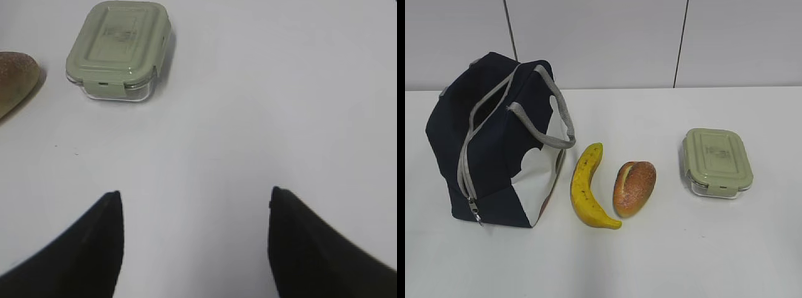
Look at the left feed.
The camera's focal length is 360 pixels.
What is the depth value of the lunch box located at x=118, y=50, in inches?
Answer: 16.3 inches
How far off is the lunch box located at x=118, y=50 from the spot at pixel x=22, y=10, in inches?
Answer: 9.6 inches
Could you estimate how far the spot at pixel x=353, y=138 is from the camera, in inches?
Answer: 16.0 inches
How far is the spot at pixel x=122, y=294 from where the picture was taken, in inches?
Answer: 12.9 inches
